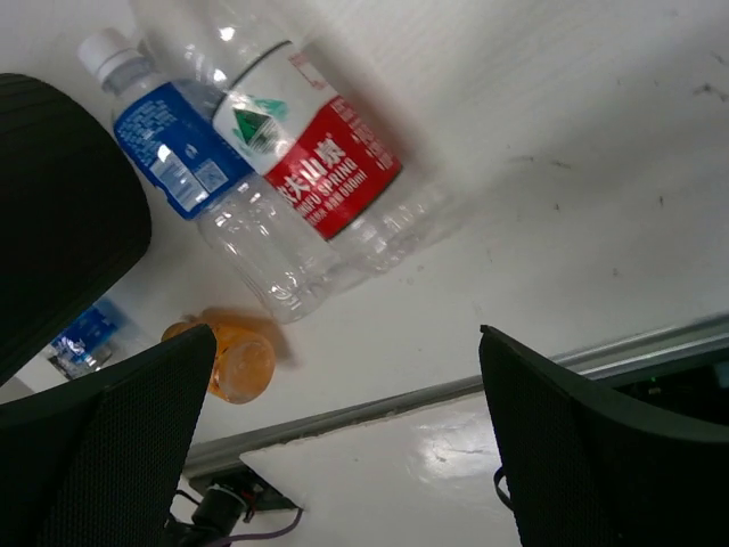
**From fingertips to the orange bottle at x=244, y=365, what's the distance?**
Roughly 25.6 centimeters.

